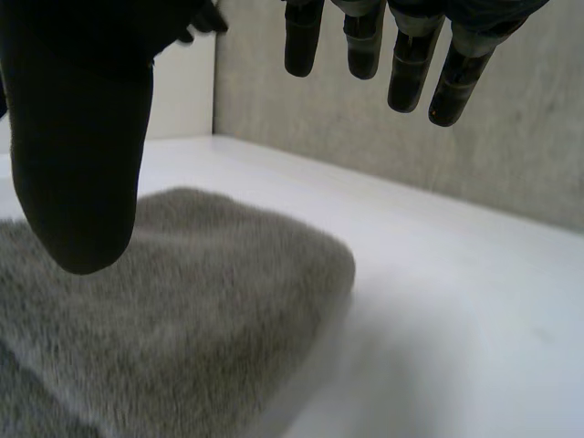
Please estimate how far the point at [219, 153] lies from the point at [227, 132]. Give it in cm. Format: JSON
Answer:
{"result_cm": 21.3}
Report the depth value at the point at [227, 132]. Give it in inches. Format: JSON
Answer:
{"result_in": 36.5}
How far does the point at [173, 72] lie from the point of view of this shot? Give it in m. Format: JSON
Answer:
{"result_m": 0.799}
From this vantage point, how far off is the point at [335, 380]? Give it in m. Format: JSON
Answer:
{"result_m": 0.213}
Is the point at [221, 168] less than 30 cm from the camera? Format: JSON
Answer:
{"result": false}
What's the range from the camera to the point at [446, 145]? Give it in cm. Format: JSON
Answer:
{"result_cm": 61.3}
